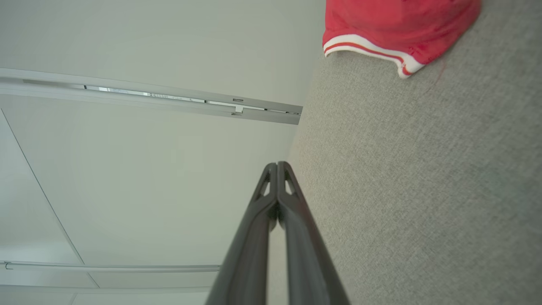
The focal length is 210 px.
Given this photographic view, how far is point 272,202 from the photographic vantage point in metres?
0.078

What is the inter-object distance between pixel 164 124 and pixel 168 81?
0.142 m

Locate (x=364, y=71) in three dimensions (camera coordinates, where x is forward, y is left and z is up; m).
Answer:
(0.211, -0.095, 0.081)

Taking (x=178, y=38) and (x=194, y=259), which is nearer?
(x=178, y=38)

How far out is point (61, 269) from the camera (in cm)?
101.5

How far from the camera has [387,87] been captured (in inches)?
7.02

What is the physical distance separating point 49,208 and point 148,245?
0.431 meters

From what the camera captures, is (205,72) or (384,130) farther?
(205,72)

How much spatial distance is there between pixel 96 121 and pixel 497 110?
2.888 ft

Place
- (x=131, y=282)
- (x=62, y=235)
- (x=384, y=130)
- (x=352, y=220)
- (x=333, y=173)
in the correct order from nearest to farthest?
(x=384, y=130) → (x=352, y=220) → (x=333, y=173) → (x=62, y=235) → (x=131, y=282)

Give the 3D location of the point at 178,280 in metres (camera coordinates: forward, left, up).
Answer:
(1.168, 0.525, -0.726)

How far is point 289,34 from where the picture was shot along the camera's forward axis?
0.621 meters

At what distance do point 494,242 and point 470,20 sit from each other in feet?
0.397

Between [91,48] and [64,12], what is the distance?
0.098m

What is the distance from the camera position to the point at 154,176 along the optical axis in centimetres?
79.8

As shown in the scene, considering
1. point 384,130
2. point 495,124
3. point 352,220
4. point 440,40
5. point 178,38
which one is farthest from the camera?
point 178,38

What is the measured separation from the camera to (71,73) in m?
0.591

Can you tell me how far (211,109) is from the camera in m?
0.691

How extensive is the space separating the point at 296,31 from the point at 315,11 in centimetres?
7.4

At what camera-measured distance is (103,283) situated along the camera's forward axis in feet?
3.695

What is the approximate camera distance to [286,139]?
2.629 feet

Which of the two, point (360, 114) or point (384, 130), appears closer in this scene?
point (384, 130)

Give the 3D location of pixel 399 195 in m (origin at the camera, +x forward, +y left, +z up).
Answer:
(0.157, -0.097, -0.033)
